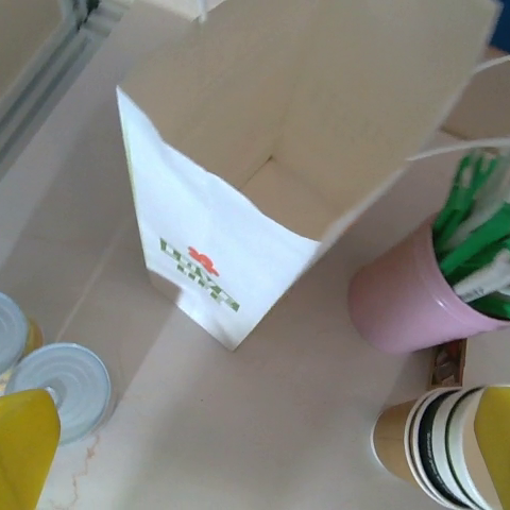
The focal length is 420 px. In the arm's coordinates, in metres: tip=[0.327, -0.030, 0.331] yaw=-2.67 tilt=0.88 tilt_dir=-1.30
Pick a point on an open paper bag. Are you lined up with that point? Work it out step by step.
Open paper bag: at (205, 243)
Going straight down, the gripper lands at: (185, 429)
Gap right in the picture ≈ -0.005 m, ignoring height (the point only appears right of the landing spot because of the viewpoint)
Gap up in the picture ≈ 0.096 m
Picture right, in the arm's axes = (cos(yaw), sin(yaw)) = (cos(-2.67), sin(-2.67)) = (-0.891, -0.454)
Picture up, in the arm's axes = (-sin(yaw), cos(yaw)) = (0.454, -0.891)
Move = gap right · picture right + gap up · picture up = -0.005 · (-0.891, -0.454) + 0.096 · (0.454, -0.891) = (0.048, -0.083) m
New position = tip + move = (0.327, -0.030) + (0.048, -0.083) = (0.375, -0.113) m
Length of the move = √(0.048² + (-0.083)²) = 0.096 m
Lined up (within 0.02 m)? 0.096 ≥ 0.02, so no
